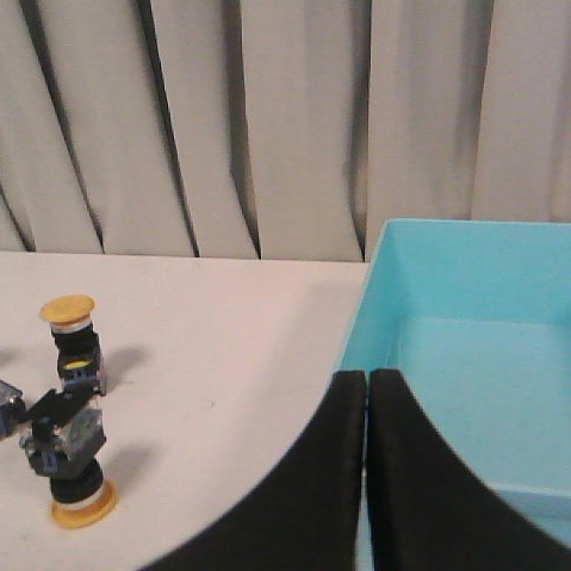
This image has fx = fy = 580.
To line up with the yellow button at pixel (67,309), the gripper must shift left.
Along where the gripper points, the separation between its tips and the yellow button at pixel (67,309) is 30.8 cm.
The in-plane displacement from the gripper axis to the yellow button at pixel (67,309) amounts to 22.5 cm left and 11.0 cm down.
